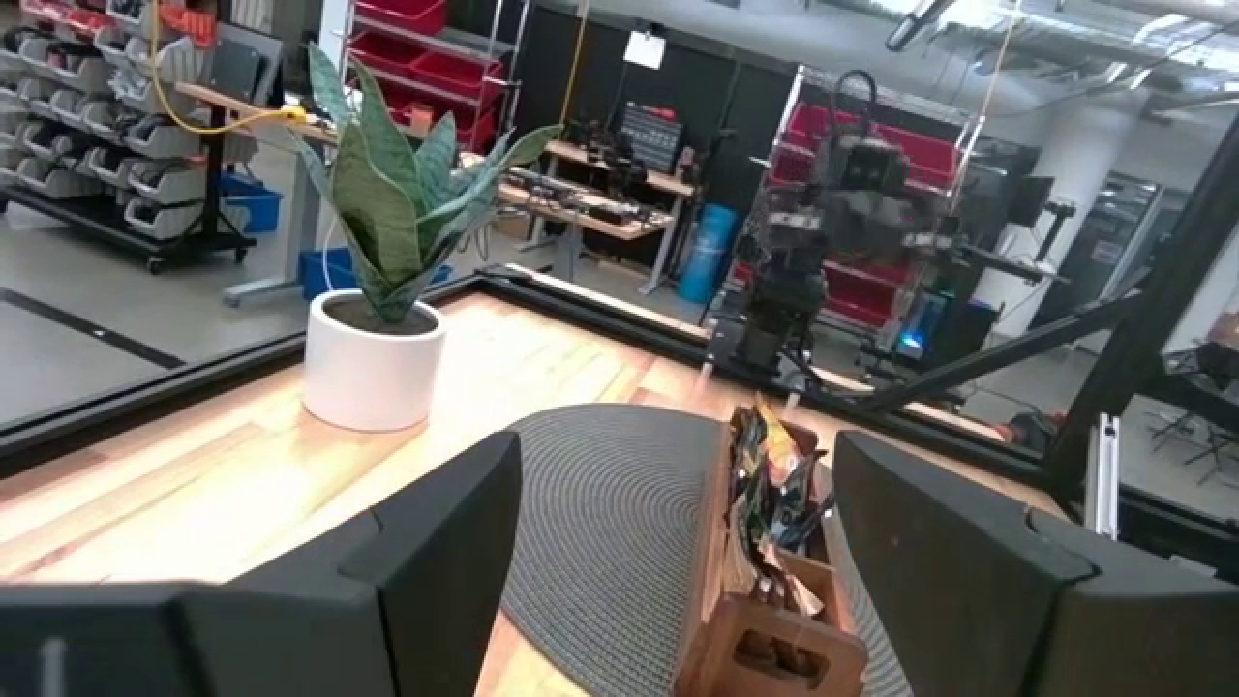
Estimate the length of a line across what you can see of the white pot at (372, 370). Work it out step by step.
True span ≈ 8.7 cm
Edges: (306, 351), (433, 375)
Span in the image = √((433 − 306)² + (375 − 351)²) = 129 px
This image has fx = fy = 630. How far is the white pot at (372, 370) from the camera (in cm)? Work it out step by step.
Depth = focal length × true span ÷ span in the image = 630 × 8.7 ÷ 129 = 42.5 cm
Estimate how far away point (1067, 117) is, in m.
4.048
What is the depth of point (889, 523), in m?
0.087
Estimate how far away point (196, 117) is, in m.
2.427
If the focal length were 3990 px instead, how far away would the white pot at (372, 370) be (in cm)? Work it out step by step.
Depth = focal length × true span ÷ span in the image = 3990 × 8.7 ÷ 129 = 269.1 cm
